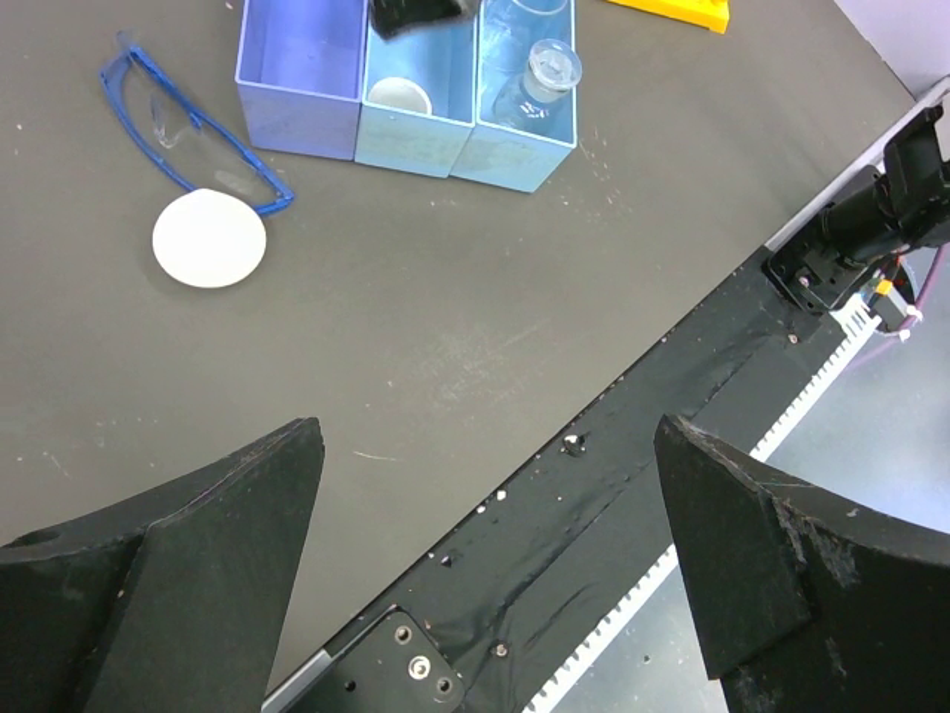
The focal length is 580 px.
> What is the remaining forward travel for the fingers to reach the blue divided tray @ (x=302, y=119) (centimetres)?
27.9
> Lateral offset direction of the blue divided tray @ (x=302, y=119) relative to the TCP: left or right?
left
